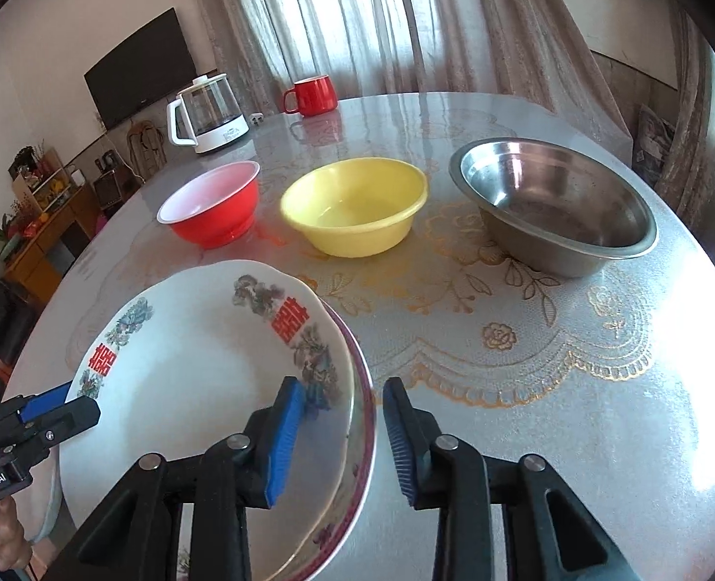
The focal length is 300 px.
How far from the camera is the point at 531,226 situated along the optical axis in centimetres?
14.6

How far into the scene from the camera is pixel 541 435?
0.387ft

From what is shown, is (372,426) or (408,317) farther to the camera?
(408,317)

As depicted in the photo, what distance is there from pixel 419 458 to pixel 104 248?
54.7 centimetres

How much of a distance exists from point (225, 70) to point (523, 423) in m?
2.080

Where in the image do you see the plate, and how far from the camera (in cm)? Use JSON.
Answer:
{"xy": [358, 428], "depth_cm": 10.1}

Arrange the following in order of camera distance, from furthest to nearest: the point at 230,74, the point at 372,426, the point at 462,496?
the point at 230,74 > the point at 372,426 > the point at 462,496

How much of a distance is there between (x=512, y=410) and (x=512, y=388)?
1.3 cm

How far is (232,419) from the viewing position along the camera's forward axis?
0.139 m

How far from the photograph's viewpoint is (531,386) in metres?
0.138

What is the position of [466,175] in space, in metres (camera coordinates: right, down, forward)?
(0.083, -0.087, 0.205)

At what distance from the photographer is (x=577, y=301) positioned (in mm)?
167

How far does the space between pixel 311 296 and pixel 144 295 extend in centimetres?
12.6

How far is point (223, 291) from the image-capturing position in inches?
6.64

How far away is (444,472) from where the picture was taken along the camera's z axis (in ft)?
0.215

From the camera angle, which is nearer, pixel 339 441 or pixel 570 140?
pixel 339 441

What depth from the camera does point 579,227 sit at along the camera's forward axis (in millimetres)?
203

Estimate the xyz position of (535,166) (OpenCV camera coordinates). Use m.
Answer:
(0.158, -0.110, 0.215)
